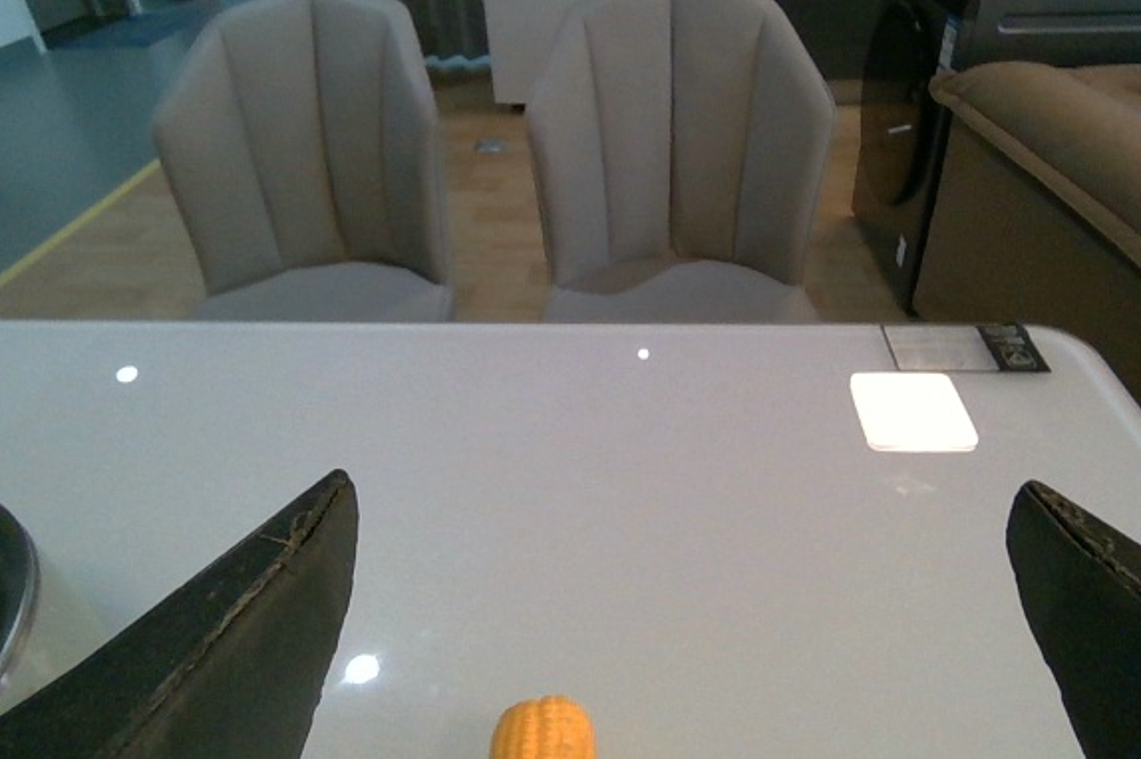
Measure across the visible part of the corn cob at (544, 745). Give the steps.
Actual span ≈ 5.1 cm
Edge pixels: (491, 745), (597, 745)
Span in pixels = 597 − 491 = 106 px
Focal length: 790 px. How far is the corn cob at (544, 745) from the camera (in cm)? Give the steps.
Depth = focal length × actual span / span in pixels = 790 × 5.1 / 106 = 38.0 cm
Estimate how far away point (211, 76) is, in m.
1.199
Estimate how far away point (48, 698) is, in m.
0.064
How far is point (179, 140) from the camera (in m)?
1.216
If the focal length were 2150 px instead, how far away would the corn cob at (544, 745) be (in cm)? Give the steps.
Depth = focal length × actual span / span in pixels = 2150 × 5.1 / 106 = 103.4 cm
